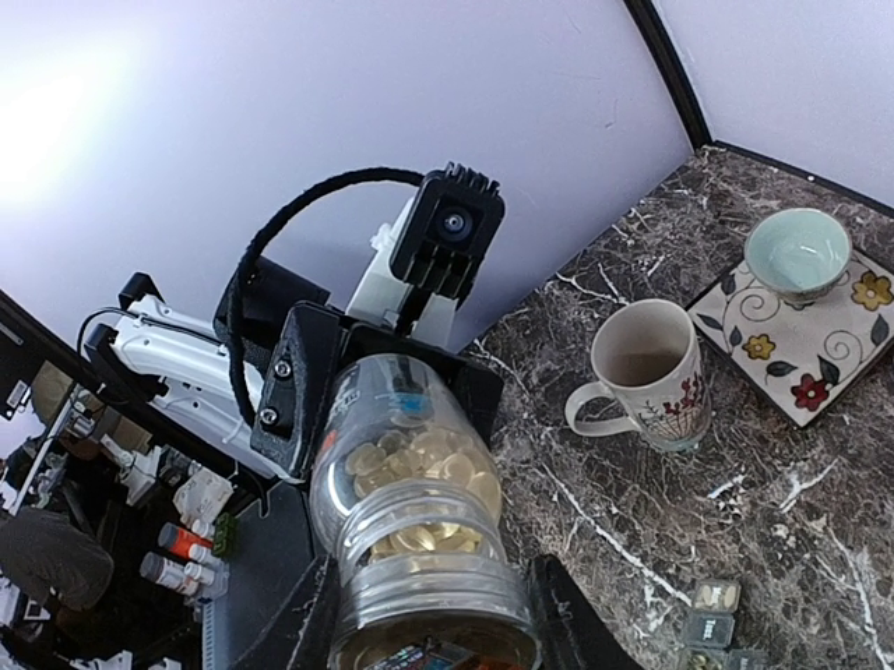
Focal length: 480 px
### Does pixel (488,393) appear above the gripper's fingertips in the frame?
Yes.

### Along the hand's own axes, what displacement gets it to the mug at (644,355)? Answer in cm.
Right by 19.1 cm, down by 10.5 cm, forward by 30.0 cm.

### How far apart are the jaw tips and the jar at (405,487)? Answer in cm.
Approximately 2.1 cm.

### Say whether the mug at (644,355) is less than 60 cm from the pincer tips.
yes

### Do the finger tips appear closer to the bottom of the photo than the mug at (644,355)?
Yes.

